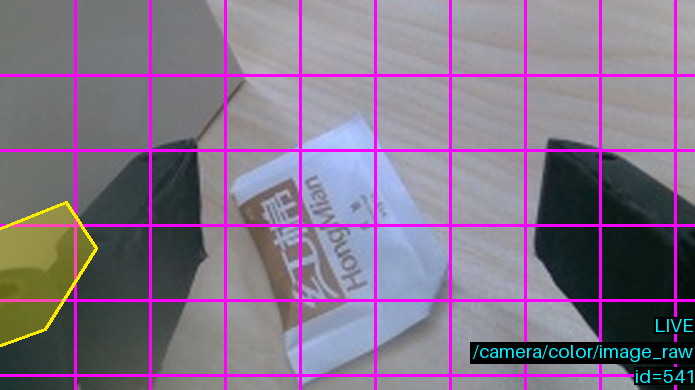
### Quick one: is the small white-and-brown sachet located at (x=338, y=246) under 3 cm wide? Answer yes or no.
no

